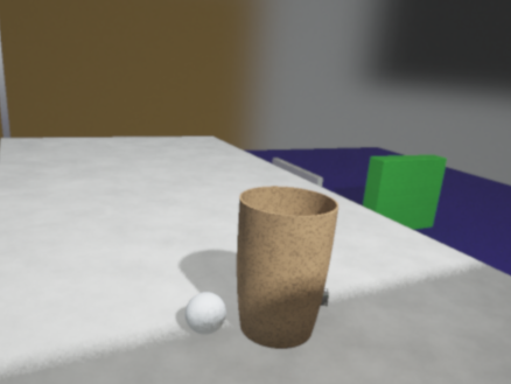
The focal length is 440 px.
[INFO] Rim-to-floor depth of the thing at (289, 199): 13.1 cm
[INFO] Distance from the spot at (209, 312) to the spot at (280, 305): 6.8 cm
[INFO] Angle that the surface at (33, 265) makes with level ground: 0°
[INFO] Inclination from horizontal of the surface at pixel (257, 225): 90°
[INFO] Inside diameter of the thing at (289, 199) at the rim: 8.9 cm
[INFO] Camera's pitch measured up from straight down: 74°
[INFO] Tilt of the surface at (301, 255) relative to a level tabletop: 89°
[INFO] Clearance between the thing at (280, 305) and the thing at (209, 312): 1.2 cm
